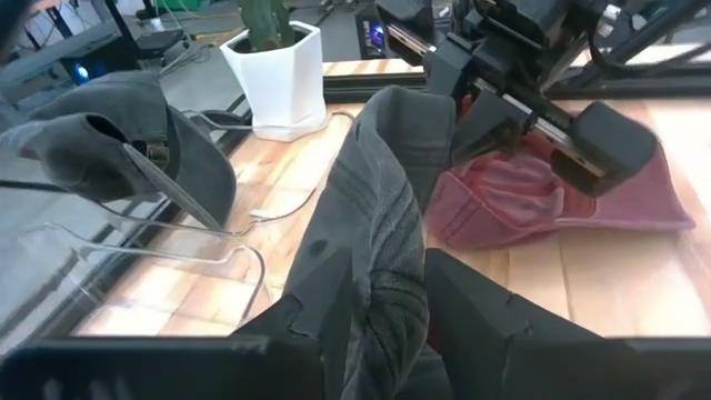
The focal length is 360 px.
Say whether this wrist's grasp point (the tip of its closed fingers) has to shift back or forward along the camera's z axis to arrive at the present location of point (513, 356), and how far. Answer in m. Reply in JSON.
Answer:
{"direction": "back", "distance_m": 0.051}

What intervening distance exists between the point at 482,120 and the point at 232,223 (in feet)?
1.083

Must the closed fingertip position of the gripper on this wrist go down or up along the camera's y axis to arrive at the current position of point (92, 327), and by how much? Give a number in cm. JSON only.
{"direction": "down", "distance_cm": 10.5}

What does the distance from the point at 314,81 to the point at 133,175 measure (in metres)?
0.302

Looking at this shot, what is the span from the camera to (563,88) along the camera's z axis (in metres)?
0.516

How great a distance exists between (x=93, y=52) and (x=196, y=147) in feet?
10.617

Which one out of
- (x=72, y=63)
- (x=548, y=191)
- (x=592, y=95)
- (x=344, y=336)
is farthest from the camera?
(x=72, y=63)

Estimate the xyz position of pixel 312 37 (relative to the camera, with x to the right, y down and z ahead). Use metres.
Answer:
(-0.064, -0.234, 0.505)

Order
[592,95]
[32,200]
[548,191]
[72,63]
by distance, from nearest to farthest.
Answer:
[548,191] → [592,95] → [32,200] → [72,63]

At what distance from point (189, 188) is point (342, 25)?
353.6 centimetres

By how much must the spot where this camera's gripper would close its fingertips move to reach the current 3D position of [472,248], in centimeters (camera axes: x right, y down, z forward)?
(10.3, 2.5, 24.4)

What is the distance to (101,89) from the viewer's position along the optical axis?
0.369m

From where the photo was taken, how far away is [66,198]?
7.085ft

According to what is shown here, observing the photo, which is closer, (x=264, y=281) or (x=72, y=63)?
(x=264, y=281)

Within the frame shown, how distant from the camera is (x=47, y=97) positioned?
2900mm

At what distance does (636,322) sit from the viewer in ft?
0.908

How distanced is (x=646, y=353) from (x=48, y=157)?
1.239 ft

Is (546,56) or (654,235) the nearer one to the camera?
(546,56)

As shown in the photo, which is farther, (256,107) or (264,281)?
(256,107)

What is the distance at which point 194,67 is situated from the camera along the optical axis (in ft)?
11.685

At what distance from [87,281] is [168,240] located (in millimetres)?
91

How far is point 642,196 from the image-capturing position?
0.342 metres

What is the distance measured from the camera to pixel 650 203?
33.2cm

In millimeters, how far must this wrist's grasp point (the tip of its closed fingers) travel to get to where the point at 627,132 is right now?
159

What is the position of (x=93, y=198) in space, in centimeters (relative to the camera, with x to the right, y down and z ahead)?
(-25.8, -0.5, 34.8)

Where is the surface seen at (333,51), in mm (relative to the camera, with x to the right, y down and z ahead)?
(-201, -1272, 3009)

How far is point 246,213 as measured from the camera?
1.478ft
